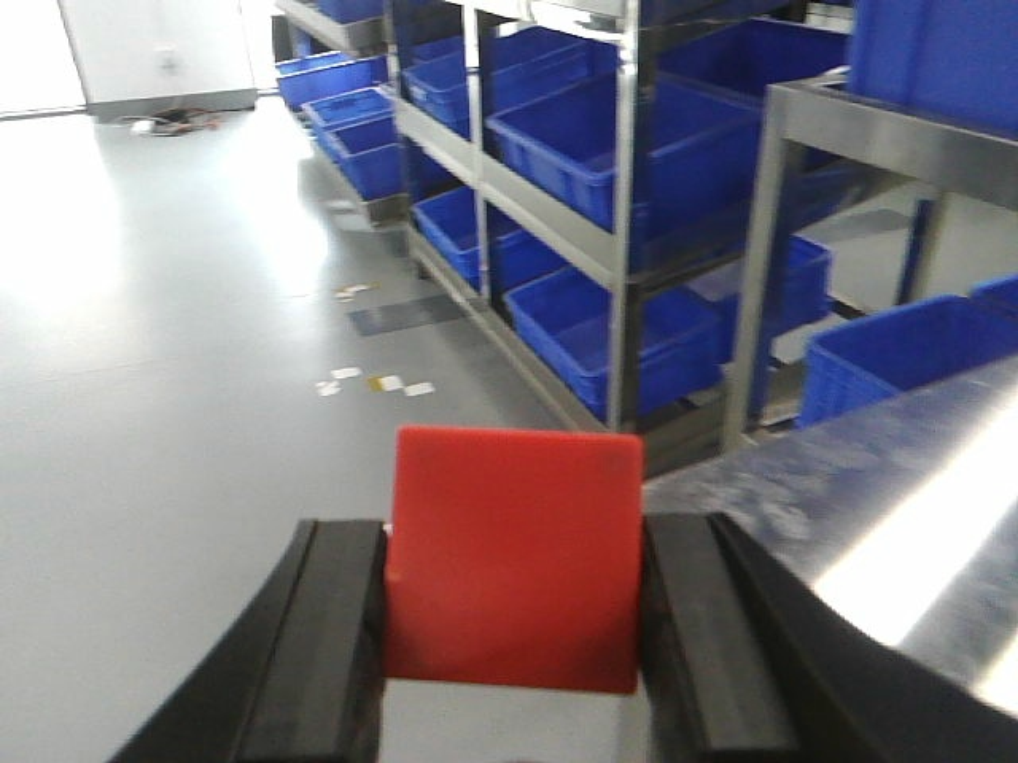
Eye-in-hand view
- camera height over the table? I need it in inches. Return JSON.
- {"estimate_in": 11.8}
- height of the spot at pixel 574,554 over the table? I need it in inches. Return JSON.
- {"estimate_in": 8.9}
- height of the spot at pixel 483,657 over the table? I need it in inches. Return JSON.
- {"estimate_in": 8.4}
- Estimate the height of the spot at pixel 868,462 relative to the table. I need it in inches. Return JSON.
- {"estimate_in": 0.0}
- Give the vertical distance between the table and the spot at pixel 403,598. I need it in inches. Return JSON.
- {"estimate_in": 8.7}
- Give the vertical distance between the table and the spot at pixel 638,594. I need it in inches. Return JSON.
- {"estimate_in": 8.6}
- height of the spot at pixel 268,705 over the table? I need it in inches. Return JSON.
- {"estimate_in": 9.2}
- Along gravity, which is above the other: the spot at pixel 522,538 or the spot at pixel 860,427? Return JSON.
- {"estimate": "spot at pixel 522,538"}
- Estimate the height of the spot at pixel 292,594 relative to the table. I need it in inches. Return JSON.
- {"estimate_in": 9.0}
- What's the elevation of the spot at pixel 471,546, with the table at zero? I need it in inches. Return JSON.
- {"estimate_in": 8.9}
